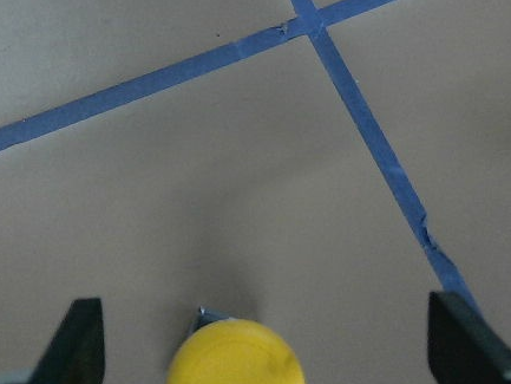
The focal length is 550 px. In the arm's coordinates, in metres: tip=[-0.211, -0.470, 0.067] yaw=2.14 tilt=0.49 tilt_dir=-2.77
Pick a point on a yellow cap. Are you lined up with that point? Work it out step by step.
Yellow cap: at (236, 357)
Spot straight below the gripper: (235, 315)
Error right in the image: about -0.008 m
Error up in the image: about -0.012 m
Image right, in the arm's axes = (cos(yaw), sin(yaw)) = (cos(2.14), sin(2.14)) = (-0.539, 0.842)
Image up, in the arm's axes = (-sin(yaw), cos(yaw)) = (-0.842, -0.539)
Move = error right * image right + error up * image up = -0.008 * (-0.539, 0.842) + (-0.012) * (-0.842, -0.539) = (0.014, 0.000) m
New position = tip + move = (-0.211, -0.470) + (0.014, 0.000) = (-0.197, -0.470) m
Length of the move = sqrt(0.014^2 + 0.000^2) = 0.014 m
Lined up (within 0.02 m)? 0.014 < 0.02, so yes
